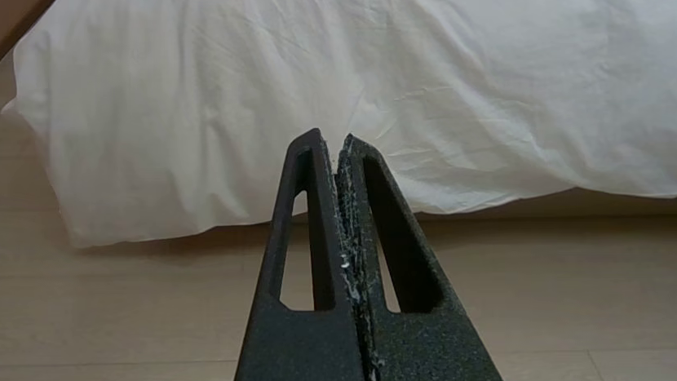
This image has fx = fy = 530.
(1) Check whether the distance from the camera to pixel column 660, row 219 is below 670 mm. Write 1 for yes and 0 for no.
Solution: 0
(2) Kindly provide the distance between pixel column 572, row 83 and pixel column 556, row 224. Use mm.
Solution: 412 mm
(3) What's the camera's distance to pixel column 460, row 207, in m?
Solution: 0.894 m
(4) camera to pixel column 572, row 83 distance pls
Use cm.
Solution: 78.8 cm
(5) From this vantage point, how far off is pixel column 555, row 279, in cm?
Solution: 101.9 cm
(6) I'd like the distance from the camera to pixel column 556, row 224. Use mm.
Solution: 1117 mm
